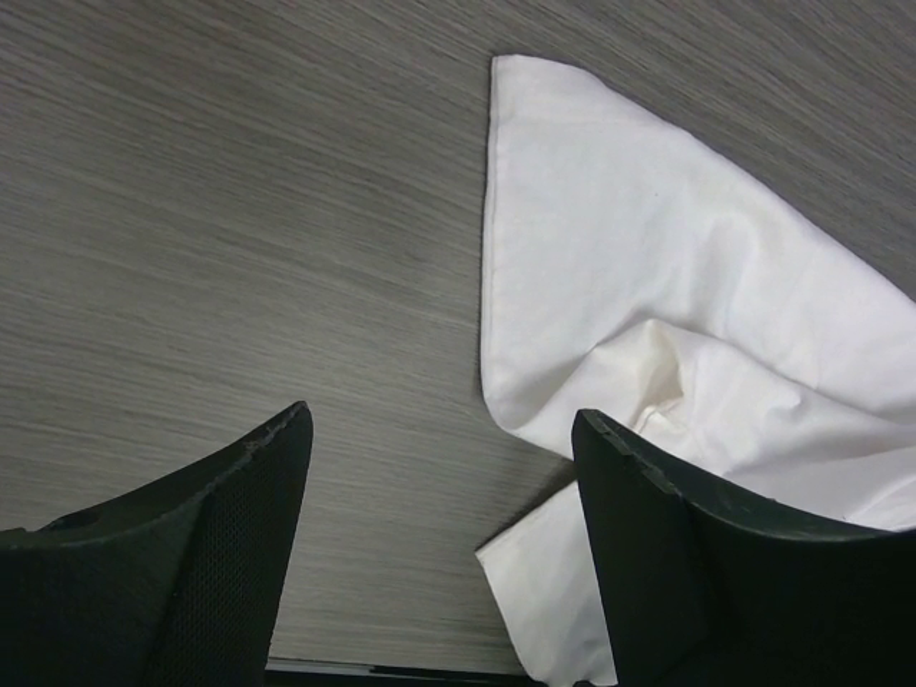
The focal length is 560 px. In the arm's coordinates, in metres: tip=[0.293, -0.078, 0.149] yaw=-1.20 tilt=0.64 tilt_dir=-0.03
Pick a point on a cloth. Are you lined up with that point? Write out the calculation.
Cloth: pixel (660, 294)
Where the gripper would land if lowered vertically: (370, 305)
Offset right in the picture ~ 0.163 m
Offset up in the picture ~ -0.003 m
Picture right, in the arm's axes = (cos(yaw), sin(yaw)) = (cos(-1.20), sin(-1.20)) = (0.362, -0.932)
Picture up, in the arm's axes = (-sin(yaw), cos(yaw)) = (0.932, 0.362)
Move = offset right * picture right + offset up * picture up = 0.163 * (0.362, -0.932) + (-0.003) * (0.932, 0.362) = (0.056, -0.153) m
Goal = tip + move = (0.293, -0.078) + (0.056, -0.153) = (0.349, -0.231) m
Length of the move = sqrt(0.056**2 + (-0.153)**2) = 0.163 m
Lined up (within 0.02 m)? 0.163 >= 0.02, so no
